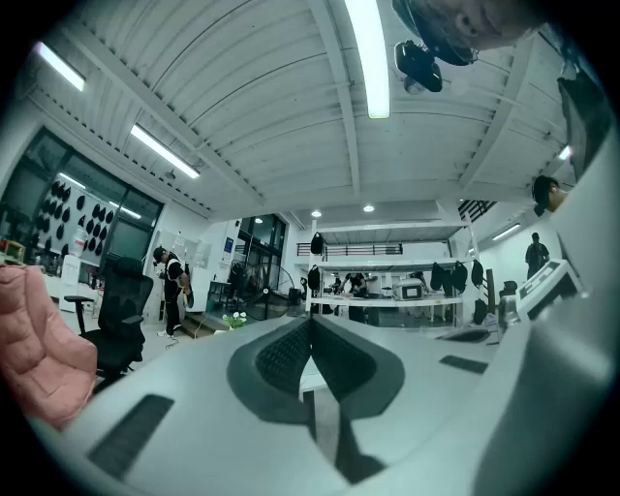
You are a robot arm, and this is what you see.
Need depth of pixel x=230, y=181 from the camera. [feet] That's 7.1 feet.
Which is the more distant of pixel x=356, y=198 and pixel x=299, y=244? pixel x=299, y=244
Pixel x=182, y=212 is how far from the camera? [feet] Estimated at 9.4 feet.
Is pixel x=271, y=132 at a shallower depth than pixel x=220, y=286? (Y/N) Y
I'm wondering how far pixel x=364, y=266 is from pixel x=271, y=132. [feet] roughly 6.7 feet
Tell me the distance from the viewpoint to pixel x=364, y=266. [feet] 5.7 feet.
